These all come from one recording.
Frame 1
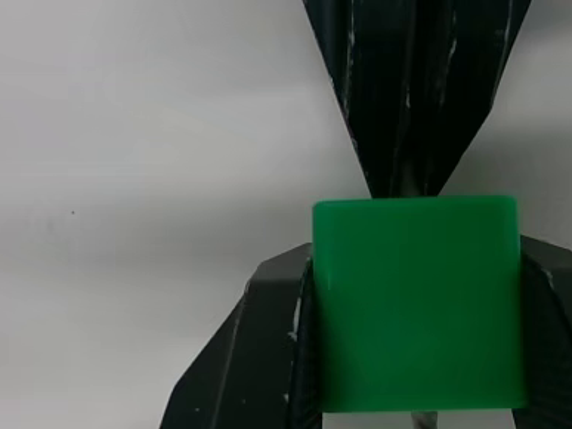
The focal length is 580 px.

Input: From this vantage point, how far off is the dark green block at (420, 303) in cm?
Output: 7.6 centimeters
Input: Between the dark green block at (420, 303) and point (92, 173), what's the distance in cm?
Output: 6.8 centimeters
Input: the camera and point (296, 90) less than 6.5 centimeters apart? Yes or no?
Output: no
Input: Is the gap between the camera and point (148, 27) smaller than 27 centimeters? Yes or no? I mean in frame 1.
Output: yes
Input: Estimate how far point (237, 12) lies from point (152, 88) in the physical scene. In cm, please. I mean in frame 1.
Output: 2.1 centimeters
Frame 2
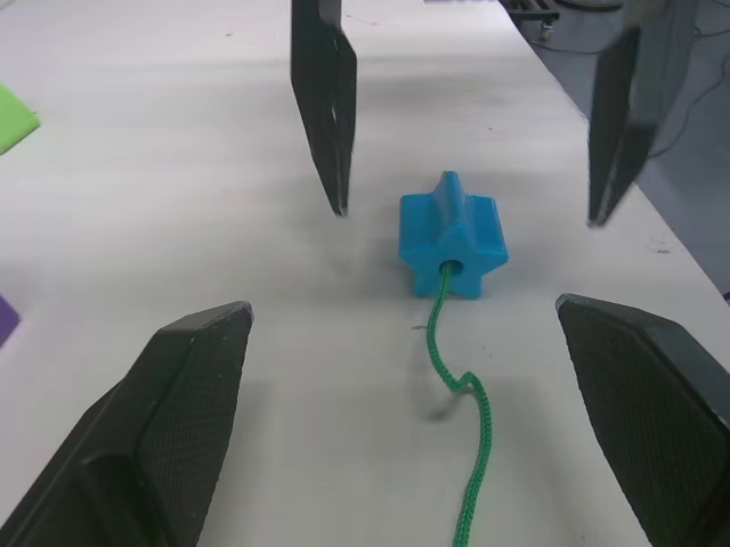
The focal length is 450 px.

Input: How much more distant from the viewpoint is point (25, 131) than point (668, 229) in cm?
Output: 5.8 centimeters
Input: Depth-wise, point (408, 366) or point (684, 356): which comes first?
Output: point (684, 356)
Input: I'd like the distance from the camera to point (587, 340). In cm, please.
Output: 8.9 centimeters
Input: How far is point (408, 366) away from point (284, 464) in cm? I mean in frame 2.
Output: 4.3 centimeters
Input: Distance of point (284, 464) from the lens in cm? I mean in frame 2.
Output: 11.2 centimeters
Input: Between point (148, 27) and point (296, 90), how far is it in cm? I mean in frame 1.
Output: 3.1 centimeters
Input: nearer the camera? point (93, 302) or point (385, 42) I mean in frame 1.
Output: point (385, 42)
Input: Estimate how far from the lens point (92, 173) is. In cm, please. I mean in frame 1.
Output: 11.3 centimeters
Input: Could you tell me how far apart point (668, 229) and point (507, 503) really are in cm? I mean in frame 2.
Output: 12.9 centimeters
